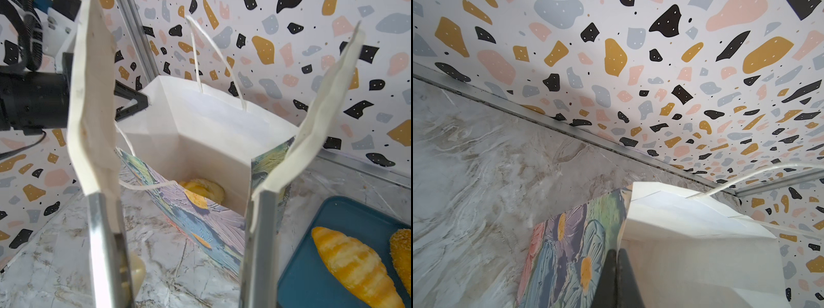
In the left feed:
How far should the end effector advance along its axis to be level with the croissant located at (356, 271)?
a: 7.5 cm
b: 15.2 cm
b
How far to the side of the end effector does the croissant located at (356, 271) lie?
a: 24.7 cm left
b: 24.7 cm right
b
